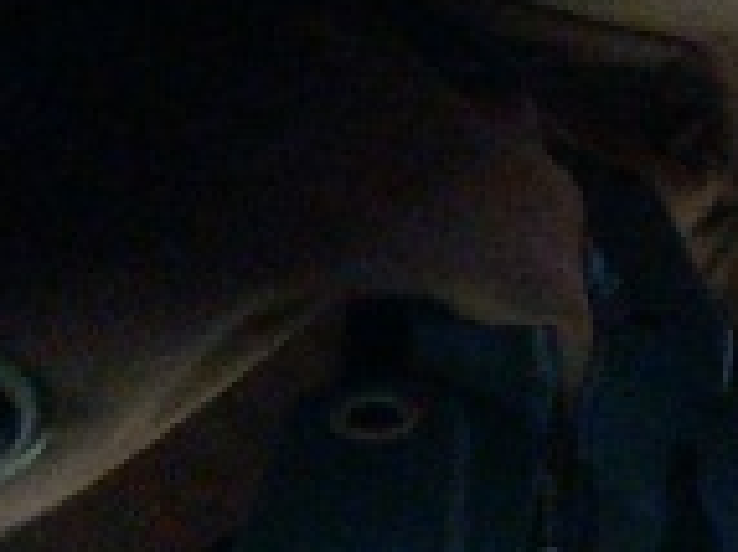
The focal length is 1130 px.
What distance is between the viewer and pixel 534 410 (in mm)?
85

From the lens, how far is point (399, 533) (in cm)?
6.7

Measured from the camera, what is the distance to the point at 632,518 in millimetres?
80

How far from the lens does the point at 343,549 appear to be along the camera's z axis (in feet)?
0.218

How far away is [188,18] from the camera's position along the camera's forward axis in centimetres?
9.9
